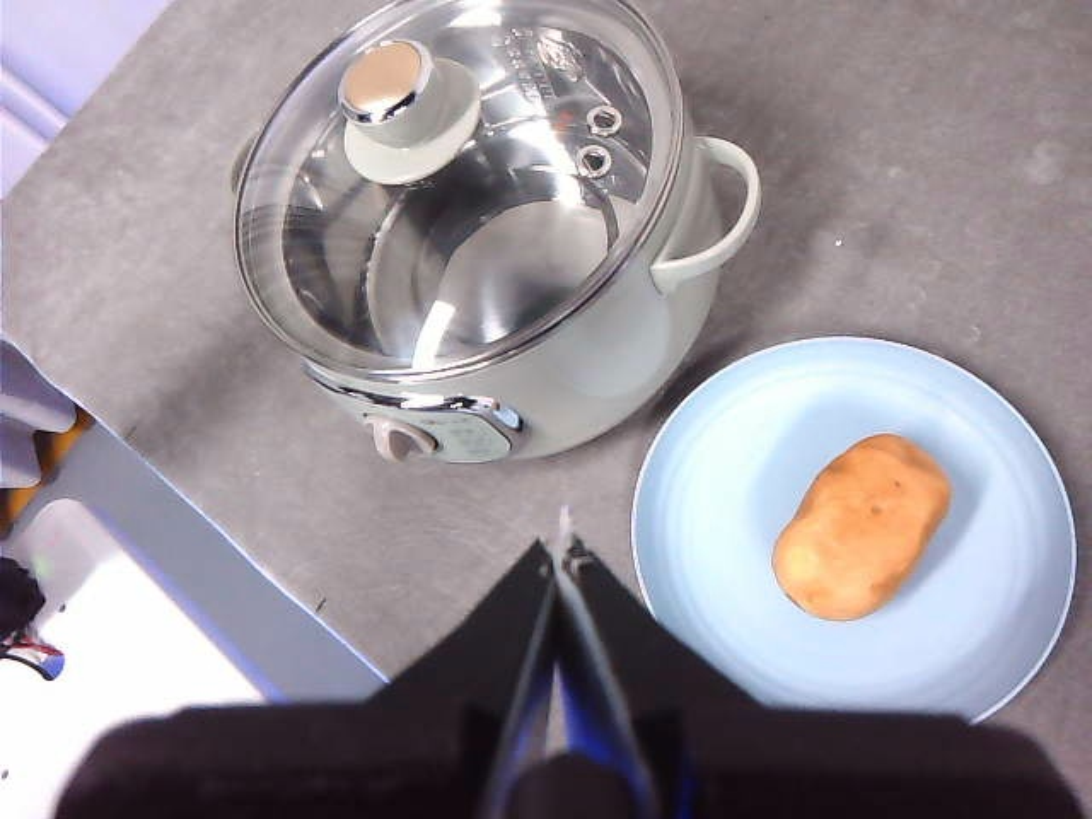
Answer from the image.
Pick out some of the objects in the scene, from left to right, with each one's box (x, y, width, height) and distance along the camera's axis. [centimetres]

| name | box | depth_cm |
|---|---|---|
| white electric cooking pot | [235, 0, 524, 462] | 51.2 |
| light blue plate | [633, 338, 444, 382] | 36.1 |
| potato | [773, 433, 177, 188] | 34.0 |

